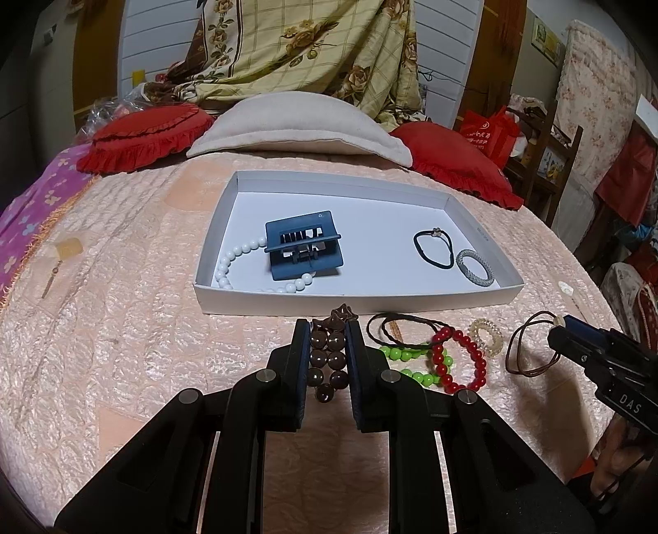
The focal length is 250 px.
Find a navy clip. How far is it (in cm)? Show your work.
Location: (303, 251)
Edge pixels: (268, 253), (340, 237)
Size in the image = sqrt((340 - 268)^2 + (253 - 237)^2) = 74 px
True size: about 6.6 cm
Depth = focal length * true size / size in the image = 250 * 6.6 / 74 = 22.3 cm
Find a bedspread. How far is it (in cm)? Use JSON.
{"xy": [123, 349], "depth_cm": 14.3}
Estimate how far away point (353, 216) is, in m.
0.318
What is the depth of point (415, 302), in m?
0.204
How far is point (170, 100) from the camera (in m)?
0.609
